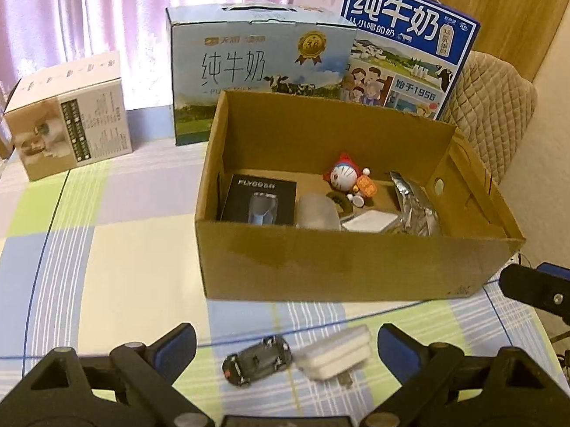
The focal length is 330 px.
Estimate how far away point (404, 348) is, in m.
0.114
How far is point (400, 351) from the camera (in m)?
0.118
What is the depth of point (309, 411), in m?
0.285
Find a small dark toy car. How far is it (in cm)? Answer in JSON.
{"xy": [257, 359], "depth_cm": 29.0}
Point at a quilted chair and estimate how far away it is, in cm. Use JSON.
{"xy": [498, 102], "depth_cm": 64.4}
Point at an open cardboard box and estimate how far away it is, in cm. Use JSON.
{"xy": [340, 264], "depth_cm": 28.7}
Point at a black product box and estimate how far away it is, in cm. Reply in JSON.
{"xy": [260, 199], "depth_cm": 37.0}
